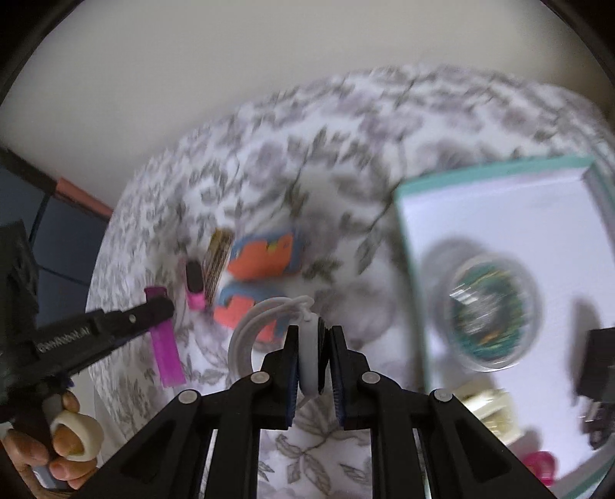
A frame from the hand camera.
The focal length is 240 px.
Operator: What's the range from the camera to the point at (335, 268)? No need to be exact.
Robot: 0.19 m.
Operator: Ranking the point at (157, 269) and the point at (447, 367) by distance from the camera, which comes out farther?
Robot: The point at (157, 269) is deeper.
Operator: Is it the point at (130, 323) or the point at (347, 337) that's closer to the camera?
Robot: It looks like the point at (130, 323) is nearer.
Operator: Who's farther from the camera here, the point at (509, 204) or the point at (175, 101)?
Robot: Probably the point at (175, 101).
Operator: Any idea how far the point at (509, 204) is from the point at (347, 337)? No need to be exact.
Robot: Estimated: 0.17 m.
Operator: What is the true 3D distance from the point at (447, 367) to the point at (130, 323)? No need to be exact.
Robot: Close to 0.21 m.
